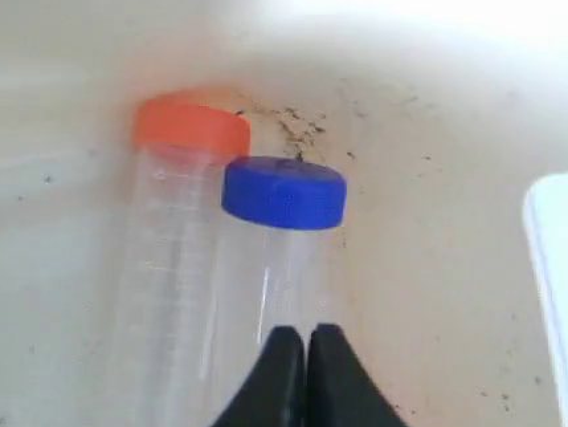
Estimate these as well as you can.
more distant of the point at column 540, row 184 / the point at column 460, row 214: The point at column 460, row 214.
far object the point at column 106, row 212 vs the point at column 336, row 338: The point at column 106, row 212.
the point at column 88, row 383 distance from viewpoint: 195 millimeters.
